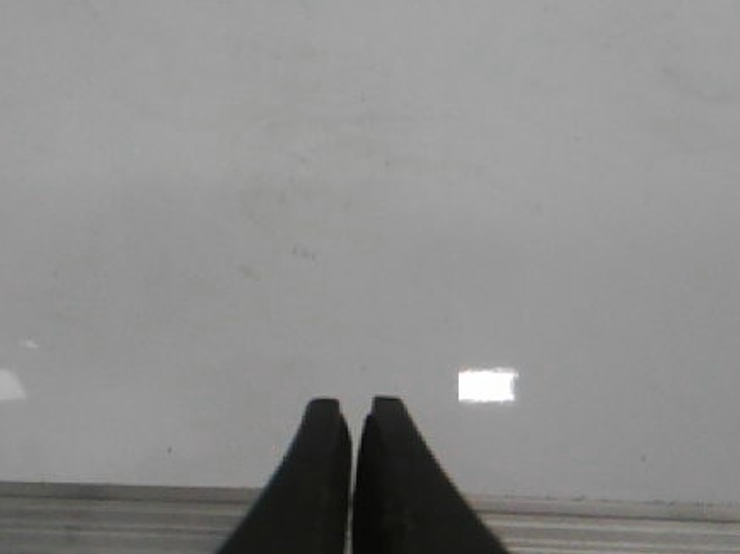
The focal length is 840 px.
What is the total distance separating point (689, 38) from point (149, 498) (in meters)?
0.15

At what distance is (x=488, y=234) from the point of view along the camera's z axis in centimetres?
17.6

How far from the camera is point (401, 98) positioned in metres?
0.18

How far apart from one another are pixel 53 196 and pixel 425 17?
0.09m

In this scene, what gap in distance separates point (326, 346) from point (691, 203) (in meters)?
0.08

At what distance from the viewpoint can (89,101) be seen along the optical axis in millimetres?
181

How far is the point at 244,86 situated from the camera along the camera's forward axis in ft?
0.59

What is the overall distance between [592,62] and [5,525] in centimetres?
15.6

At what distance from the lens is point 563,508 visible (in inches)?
6.91

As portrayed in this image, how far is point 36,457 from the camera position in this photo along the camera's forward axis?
0.594ft

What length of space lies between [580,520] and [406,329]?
5.1 centimetres

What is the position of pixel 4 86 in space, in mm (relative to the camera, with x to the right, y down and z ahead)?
(-80, -42, 182)

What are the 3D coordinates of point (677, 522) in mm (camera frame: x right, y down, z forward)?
(61, 49, 174)

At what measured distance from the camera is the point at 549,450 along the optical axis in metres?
0.18

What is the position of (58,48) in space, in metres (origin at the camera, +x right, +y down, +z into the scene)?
(-0.068, -0.050, 0.181)

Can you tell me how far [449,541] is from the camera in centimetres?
8.1

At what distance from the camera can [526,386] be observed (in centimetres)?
17.6
